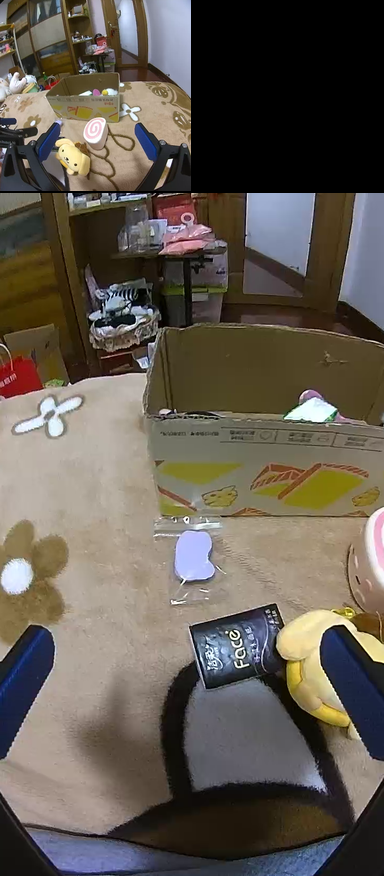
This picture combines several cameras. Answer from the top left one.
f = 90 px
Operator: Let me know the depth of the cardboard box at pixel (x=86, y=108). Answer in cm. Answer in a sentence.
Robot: The cardboard box at pixel (x=86, y=108) sits 27.1 centimetres from the camera.
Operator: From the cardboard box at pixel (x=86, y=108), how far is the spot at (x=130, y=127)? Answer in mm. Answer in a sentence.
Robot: The spot at (x=130, y=127) lies at a distance from the cardboard box at pixel (x=86, y=108) of about 149 millimetres.
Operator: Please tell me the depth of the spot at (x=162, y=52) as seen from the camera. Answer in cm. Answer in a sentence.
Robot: The spot at (x=162, y=52) is at a depth of 119.5 centimetres.
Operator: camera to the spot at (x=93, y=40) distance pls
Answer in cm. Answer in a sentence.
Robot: In this image, the depth of the spot at (x=93, y=40) is roughly 138.8 centimetres.
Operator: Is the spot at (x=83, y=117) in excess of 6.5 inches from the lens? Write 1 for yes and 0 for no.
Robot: 1
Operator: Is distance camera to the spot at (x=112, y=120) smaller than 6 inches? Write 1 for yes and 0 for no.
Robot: 0
